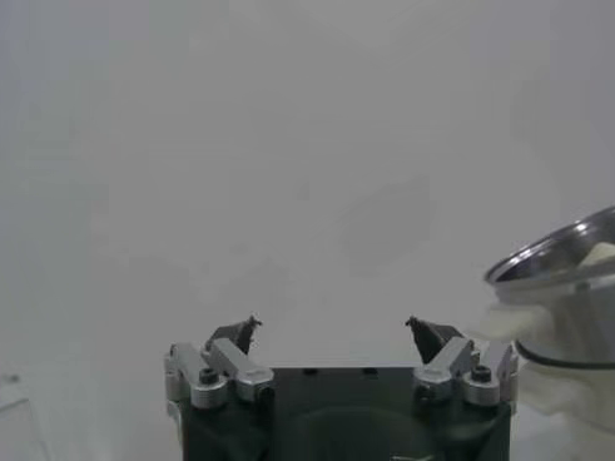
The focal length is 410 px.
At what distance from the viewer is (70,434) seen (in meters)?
0.64

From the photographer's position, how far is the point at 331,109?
0.66 m

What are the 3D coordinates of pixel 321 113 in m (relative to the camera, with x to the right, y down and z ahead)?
(0.022, -0.187, 0.660)

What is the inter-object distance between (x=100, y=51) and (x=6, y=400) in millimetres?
543

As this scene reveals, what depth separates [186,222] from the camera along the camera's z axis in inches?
25.56

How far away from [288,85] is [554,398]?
54.8 centimetres

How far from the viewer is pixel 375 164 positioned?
661 mm

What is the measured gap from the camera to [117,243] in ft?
2.12

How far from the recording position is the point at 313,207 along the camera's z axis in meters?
0.66

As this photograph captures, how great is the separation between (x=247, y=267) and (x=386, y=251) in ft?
0.73

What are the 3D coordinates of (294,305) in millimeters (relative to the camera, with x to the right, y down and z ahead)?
(-19, 117, 651)

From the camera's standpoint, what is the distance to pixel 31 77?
0.64 m

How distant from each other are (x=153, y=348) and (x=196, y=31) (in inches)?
19.85

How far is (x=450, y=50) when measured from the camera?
0.68m

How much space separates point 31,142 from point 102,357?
0.35 metres

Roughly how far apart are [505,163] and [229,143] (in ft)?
1.48

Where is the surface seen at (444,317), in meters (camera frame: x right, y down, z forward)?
(0.218, 0.139, 0.655)

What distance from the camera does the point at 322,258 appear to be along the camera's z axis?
0.65 meters
